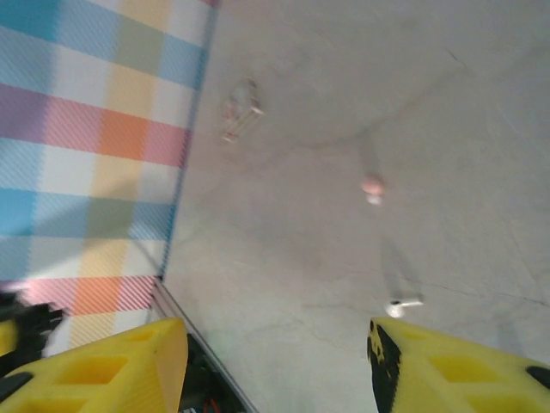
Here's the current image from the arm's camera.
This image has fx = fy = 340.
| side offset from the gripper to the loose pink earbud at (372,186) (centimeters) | right: 9.6 |
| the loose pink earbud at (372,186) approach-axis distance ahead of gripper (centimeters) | 23.6 |
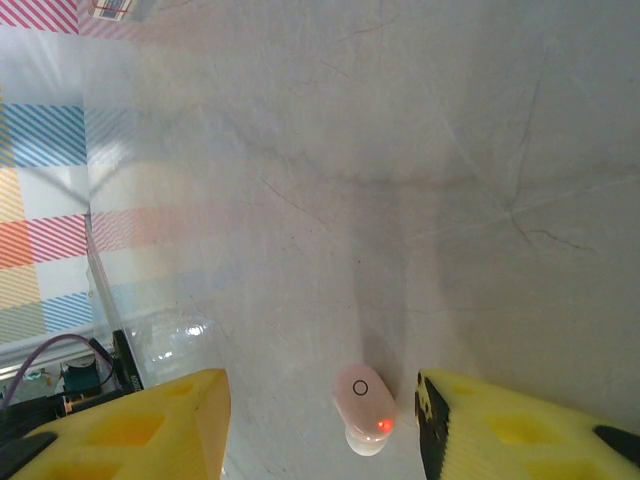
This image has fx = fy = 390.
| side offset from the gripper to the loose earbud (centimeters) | right: 1.1 |
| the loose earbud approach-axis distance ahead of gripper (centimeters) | 0.9 |
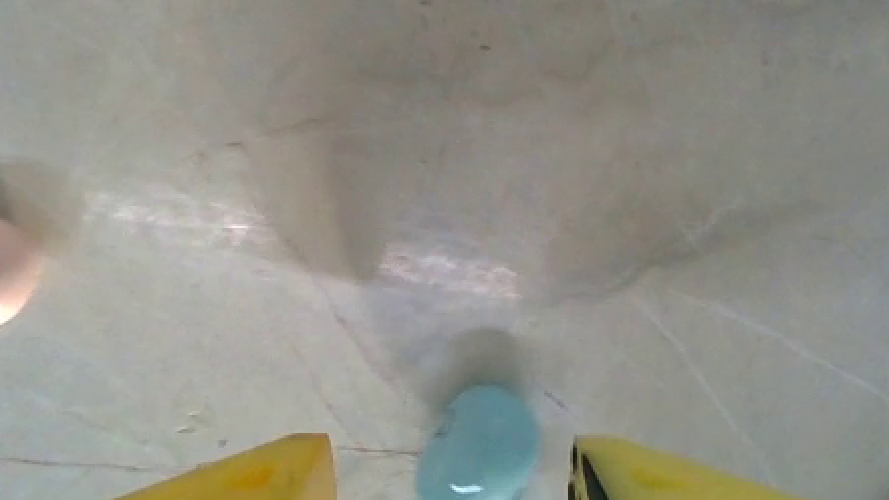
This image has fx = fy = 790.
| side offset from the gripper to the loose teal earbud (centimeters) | right: 0.4 |
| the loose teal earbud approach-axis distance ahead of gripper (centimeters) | 1.4 |
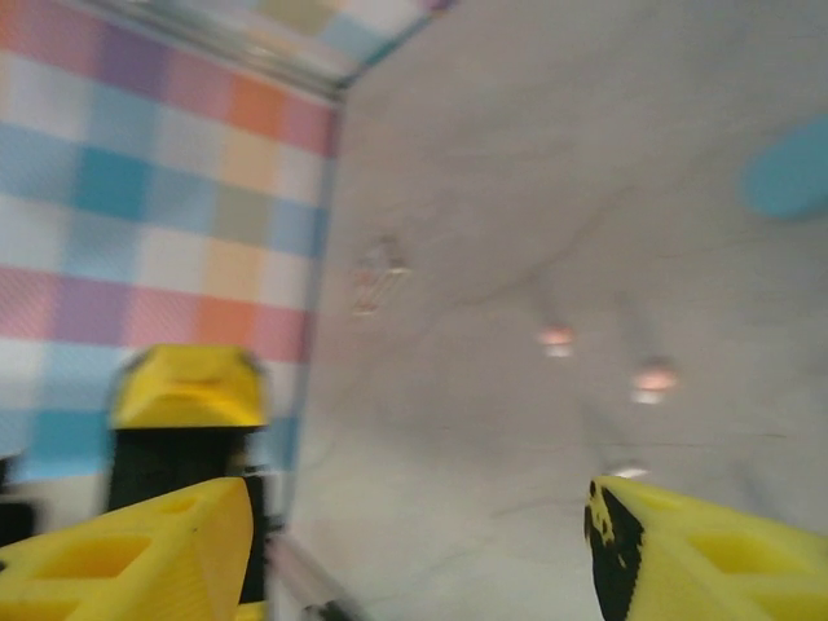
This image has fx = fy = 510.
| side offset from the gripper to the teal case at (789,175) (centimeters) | right: 19.5 |
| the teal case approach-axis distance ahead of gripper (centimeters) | 19.8 |
